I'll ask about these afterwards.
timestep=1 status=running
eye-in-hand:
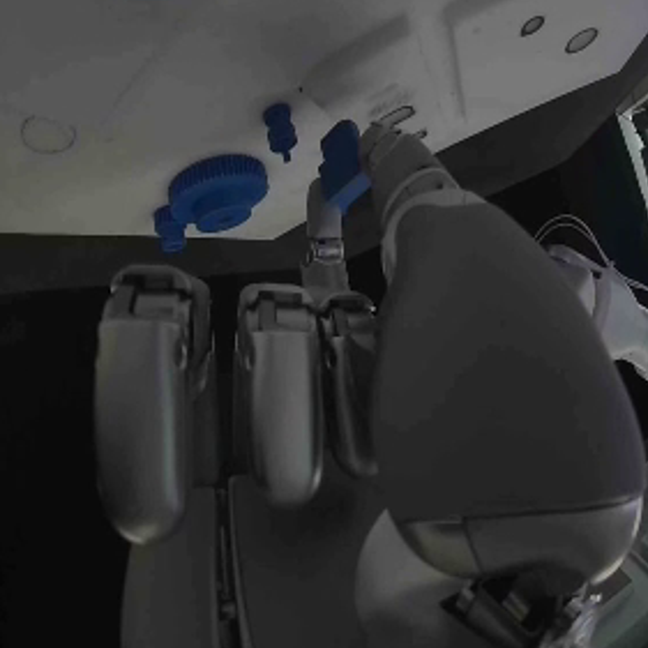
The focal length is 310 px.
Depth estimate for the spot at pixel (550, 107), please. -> 20.5 cm.
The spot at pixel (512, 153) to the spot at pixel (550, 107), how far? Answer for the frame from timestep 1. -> 12.2 cm.
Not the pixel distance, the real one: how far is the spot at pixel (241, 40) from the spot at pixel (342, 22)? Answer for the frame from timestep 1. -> 3.8 cm.
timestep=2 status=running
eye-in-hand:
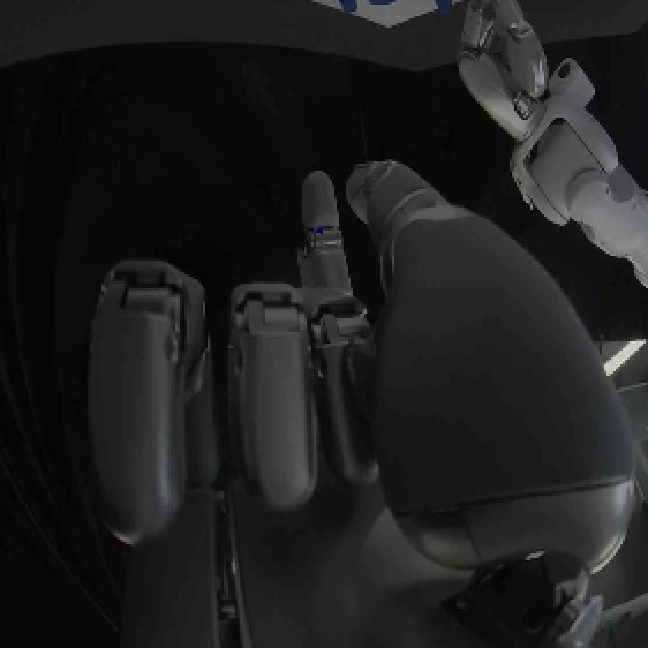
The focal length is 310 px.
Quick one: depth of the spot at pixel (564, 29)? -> 36.4 cm.
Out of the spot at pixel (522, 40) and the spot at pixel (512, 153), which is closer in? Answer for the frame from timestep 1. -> The spot at pixel (522, 40).
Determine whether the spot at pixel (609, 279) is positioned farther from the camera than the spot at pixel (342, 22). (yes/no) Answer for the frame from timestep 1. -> Yes.
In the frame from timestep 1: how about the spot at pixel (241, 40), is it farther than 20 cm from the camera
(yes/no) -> No.
